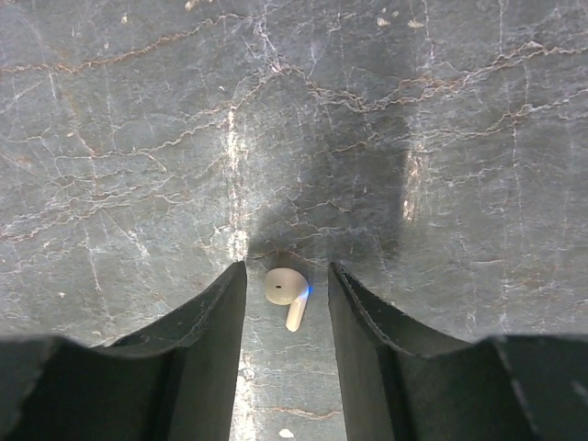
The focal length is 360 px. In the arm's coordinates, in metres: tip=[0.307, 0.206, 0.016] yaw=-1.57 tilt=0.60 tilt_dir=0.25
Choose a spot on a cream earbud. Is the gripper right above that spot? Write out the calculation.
Cream earbud: pixel (287, 285)
Where the gripper would land: (289, 268)
Gap right in the picture ≈ -0.001 m
Gap up in the picture ≈ -0.007 m
Picture right, in the arm's axes = (cos(yaw), sin(yaw)) = (cos(-1.57), sin(-1.57)) = (0.001, -1.000)
Picture up, in the arm's axes = (-sin(yaw), cos(yaw)) = (1.000, 0.001)
Move = gap right * picture right + gap up * picture up = -0.001 * (0.001, -1.000) + (-0.007) * (1.000, 0.001) = (-0.007, 0.001) m
Goal = tip + move = (0.307, 0.206) + (-0.007, 0.001) = (0.300, 0.207) m
Distance to move = sqrt((-0.007)^2 + 0.001^2) = 0.007 m
Lined up (within 0.02 m)? 0.007 < 0.02, so yes
